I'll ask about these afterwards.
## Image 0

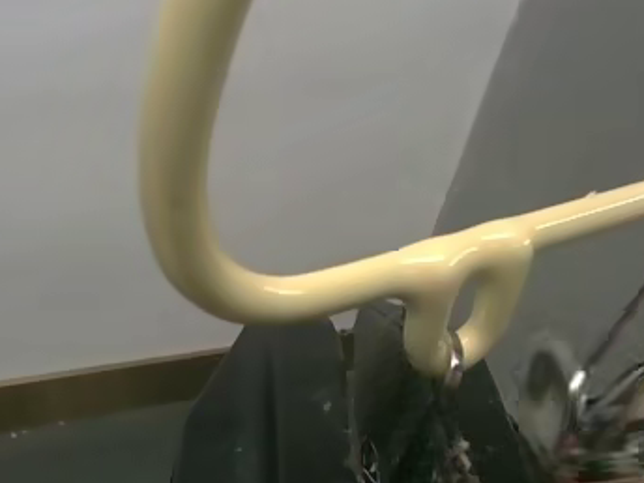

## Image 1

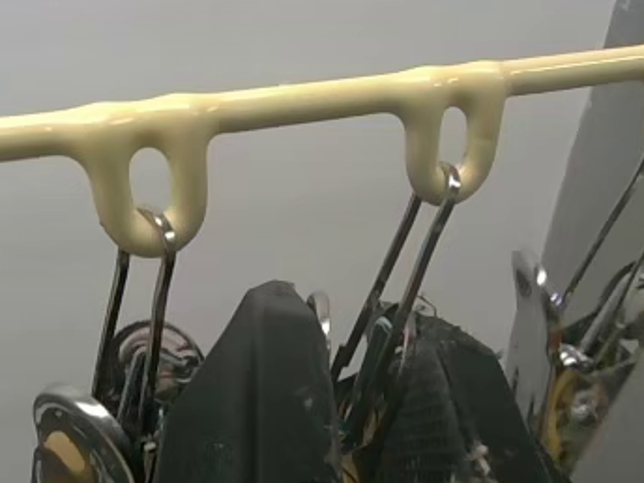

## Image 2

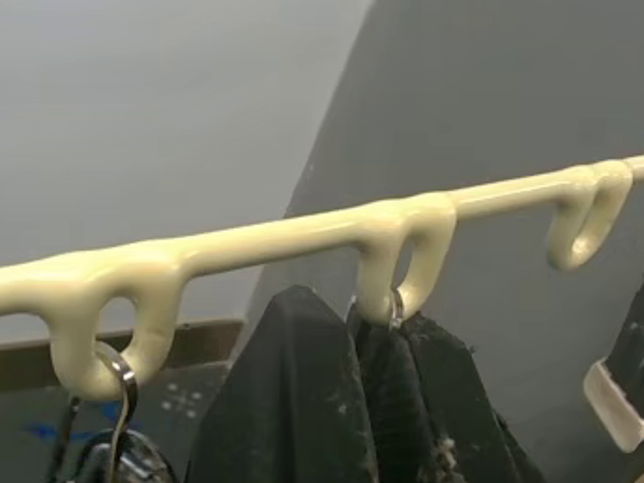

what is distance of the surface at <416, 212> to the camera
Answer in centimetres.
~9.5 centimeters.
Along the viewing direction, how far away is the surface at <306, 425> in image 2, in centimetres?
~6.7 centimeters.
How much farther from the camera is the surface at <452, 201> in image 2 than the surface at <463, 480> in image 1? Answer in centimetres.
3.0 centimeters.
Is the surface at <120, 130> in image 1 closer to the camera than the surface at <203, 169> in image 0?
No.
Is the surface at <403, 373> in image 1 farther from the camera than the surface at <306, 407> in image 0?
Yes.
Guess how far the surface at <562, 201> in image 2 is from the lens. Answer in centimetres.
~11.4 centimeters.
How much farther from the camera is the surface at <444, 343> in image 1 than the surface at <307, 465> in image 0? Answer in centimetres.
2.3 centimeters.
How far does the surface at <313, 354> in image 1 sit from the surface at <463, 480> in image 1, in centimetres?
~2.0 centimeters.
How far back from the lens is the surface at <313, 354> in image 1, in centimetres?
~7.9 centimeters.
